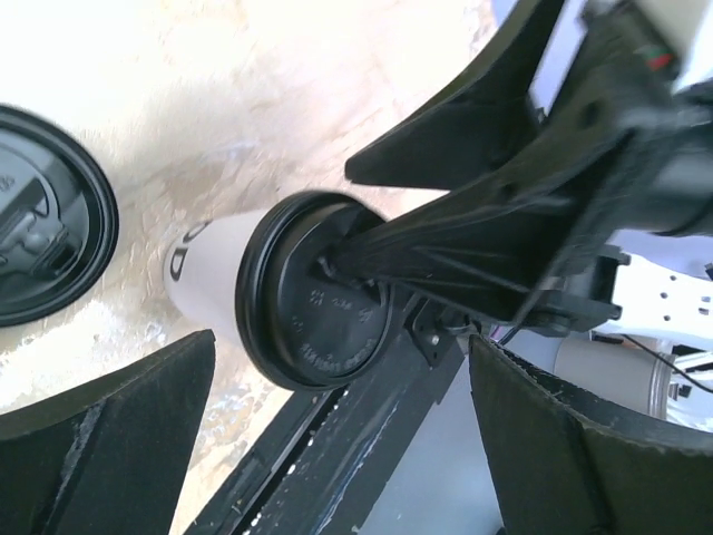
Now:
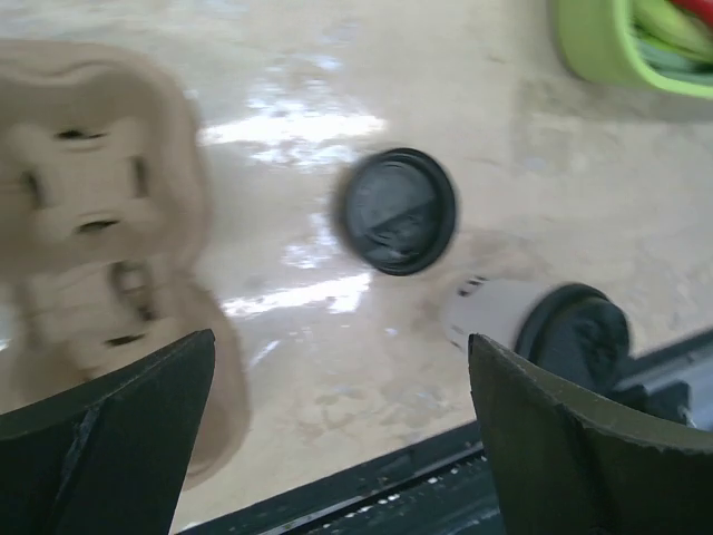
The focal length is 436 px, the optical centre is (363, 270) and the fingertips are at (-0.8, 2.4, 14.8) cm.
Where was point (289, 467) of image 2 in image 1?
out of view
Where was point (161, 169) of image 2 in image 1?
out of view
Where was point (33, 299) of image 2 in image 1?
out of view
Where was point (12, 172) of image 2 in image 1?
out of view
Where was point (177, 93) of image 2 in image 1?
out of view
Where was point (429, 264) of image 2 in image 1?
[111, 256]
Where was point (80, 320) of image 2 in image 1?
out of view
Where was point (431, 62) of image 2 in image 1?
out of view
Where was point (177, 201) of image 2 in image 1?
out of view
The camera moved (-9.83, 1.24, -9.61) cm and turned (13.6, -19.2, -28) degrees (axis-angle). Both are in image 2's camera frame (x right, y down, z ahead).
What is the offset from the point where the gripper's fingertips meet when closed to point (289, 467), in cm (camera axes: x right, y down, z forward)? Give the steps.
Match in image 1: out of view, so can't triangulate
Depth ≈ 33.5 cm
Right of the camera = (x - centre x) × depth / focal length = (289 - 363) × 33.5 / 436 = -5.7 cm
Down from the camera = (y - centre y) × depth / focal length = (467 - 270) × 33.5 / 436 = 15.1 cm
From the fingertips = (right, down, depth) - fingertips = (-5.7, 15.1, 33.5) - (-0.8, 2.4, 14.8) = (-4.9, 12.7, 18.7) cm
Would the fingertips close on that exact spot? no
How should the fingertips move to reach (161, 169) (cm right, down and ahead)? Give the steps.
Match in image 1: out of view, so can't triangulate
Depth ≈ 20.6 cm
Right of the camera ≈ -9.7 cm
Down from the camera ≈ -4.9 cm
From the fingertips = (right, down, depth) - fingertips = (-9.7, -4.9, 20.6) - (-0.8, 2.4, 14.8) = (-8.9, -7.3, 5.8) cm
Would the fingertips close on that exact spot? no
